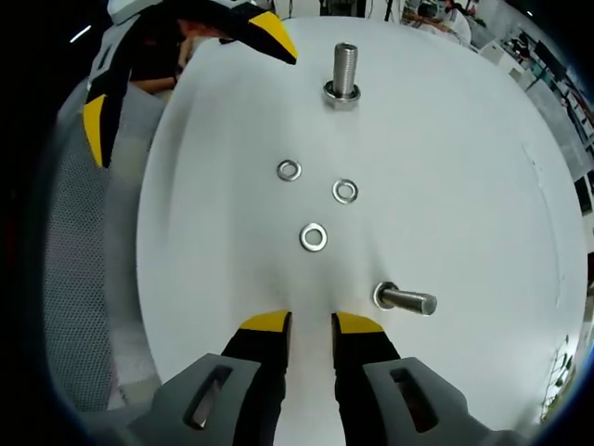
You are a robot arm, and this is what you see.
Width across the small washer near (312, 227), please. 1.9 centimetres
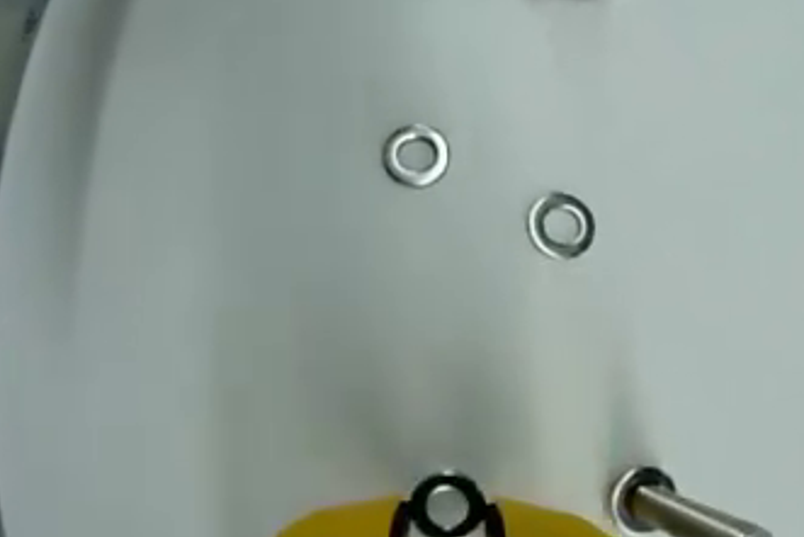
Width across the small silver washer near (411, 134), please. 1.8 centimetres
